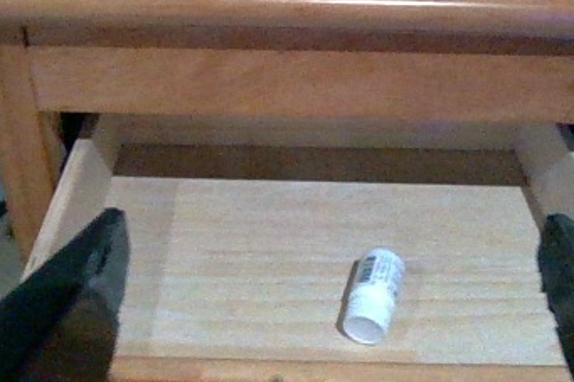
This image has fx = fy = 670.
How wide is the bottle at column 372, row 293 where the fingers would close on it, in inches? ~1.1 in
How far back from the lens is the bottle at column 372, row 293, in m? ~0.418 m
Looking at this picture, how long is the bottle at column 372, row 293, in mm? ~61 mm
